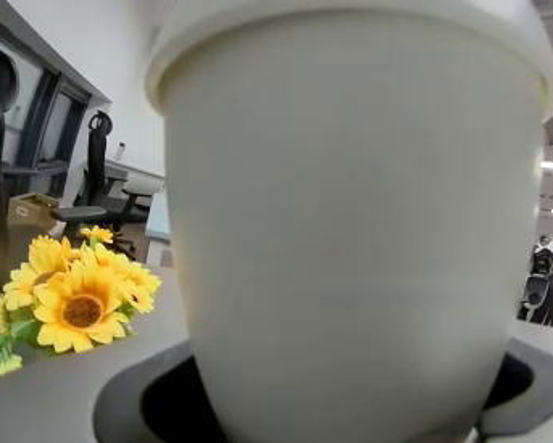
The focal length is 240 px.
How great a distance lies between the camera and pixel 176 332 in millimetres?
428

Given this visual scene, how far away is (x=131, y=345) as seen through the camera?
359 mm

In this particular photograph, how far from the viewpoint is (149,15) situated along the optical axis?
228.3 cm

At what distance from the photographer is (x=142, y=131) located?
3257 millimetres

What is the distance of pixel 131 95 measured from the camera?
3041 mm

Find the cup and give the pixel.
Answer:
(352, 247)
